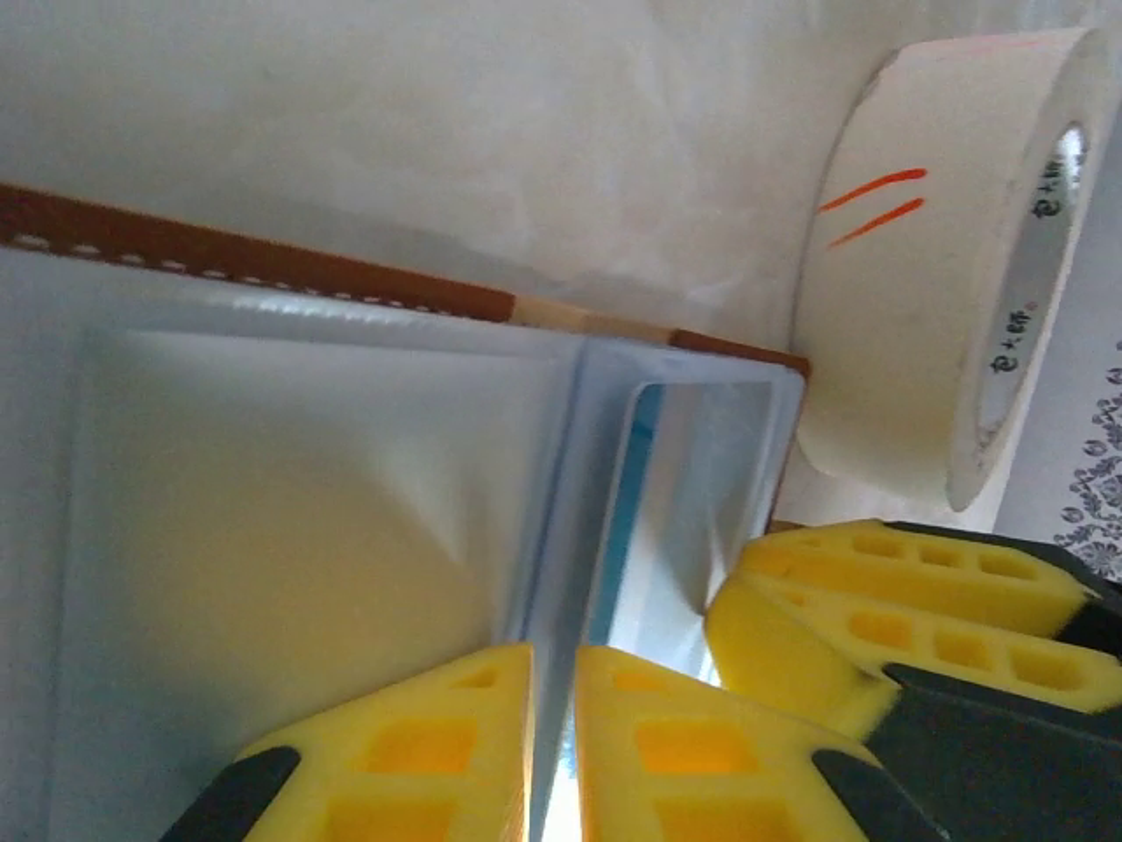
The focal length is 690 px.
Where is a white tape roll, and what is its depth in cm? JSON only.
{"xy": [968, 153], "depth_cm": 13.3}
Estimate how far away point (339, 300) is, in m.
0.068
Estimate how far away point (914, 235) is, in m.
0.137
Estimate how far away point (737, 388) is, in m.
0.125
